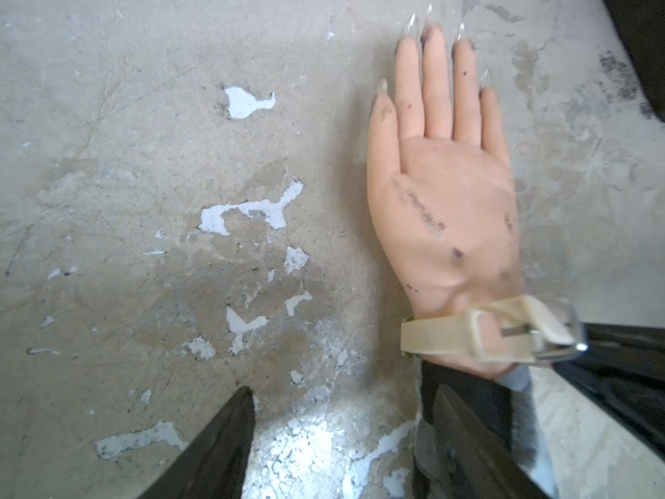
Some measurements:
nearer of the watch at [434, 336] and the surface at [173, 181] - The watch at [434, 336].
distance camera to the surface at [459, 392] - 11.7 centimeters.
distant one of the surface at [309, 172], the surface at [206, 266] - The surface at [309, 172].
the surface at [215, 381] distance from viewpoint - 14.5 centimeters.
